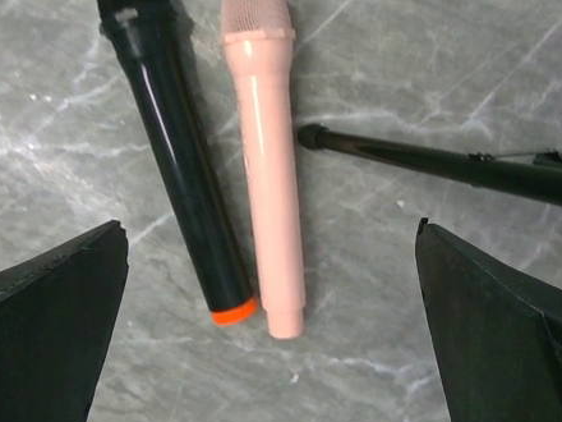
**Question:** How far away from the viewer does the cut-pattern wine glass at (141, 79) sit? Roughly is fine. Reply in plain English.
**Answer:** I can't see the cut-pattern wine glass here.

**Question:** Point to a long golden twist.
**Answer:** I don't see any long golden twist in this image.

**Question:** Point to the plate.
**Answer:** I can't spot any plate.

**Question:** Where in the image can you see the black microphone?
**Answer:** (178, 150)

